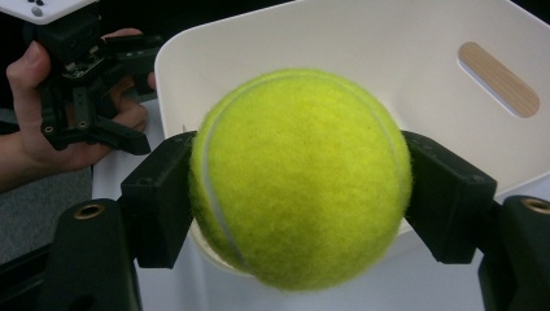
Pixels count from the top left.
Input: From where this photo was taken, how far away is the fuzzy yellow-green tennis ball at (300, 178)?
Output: 7.2 centimeters
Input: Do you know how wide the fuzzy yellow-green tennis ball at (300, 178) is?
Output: 6.5 centimeters
